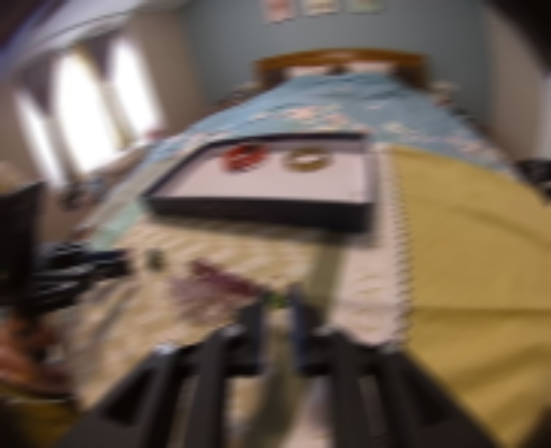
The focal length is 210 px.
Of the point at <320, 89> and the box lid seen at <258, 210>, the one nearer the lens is the box lid seen at <258, 210>.
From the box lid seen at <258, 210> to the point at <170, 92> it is 275.6 cm.
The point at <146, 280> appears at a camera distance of 18.4 cm.
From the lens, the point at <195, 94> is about 223.1 cm away.
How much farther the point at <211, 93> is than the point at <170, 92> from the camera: 43.8 cm.
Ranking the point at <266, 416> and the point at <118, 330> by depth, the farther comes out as the point at <118, 330>.
